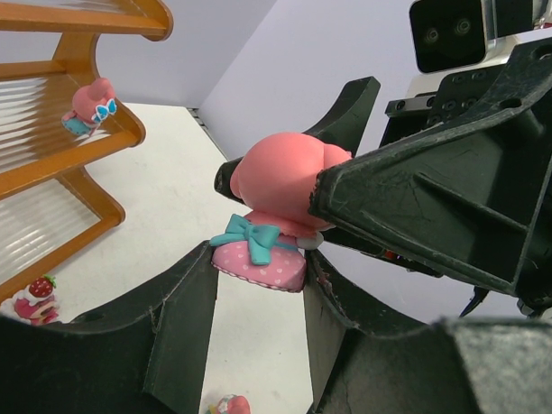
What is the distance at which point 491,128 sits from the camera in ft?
0.435

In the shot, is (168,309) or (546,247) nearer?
(168,309)

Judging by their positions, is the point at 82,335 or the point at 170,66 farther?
the point at 170,66

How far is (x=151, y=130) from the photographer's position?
2.535 ft

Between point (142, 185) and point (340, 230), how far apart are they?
53.1cm

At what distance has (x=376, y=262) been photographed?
2.713 feet

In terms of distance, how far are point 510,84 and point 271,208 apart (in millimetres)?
103

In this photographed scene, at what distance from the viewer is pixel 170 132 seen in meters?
0.820

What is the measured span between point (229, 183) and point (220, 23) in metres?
0.749

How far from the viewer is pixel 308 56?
83.2 centimetres

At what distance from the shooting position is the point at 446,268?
11.9 cm

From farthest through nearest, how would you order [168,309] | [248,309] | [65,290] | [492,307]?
1. [492,307]
2. [248,309]
3. [65,290]
4. [168,309]

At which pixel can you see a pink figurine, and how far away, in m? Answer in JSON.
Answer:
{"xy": [278, 185], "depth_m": 0.122}

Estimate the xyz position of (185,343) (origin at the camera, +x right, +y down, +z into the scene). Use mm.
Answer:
(-24, 36, 92)

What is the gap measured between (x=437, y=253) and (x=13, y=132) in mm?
400

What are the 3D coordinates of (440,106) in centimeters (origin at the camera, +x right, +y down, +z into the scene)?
(8.5, -5.2, 18.3)

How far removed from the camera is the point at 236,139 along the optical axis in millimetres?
960

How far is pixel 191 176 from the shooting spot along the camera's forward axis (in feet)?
2.504
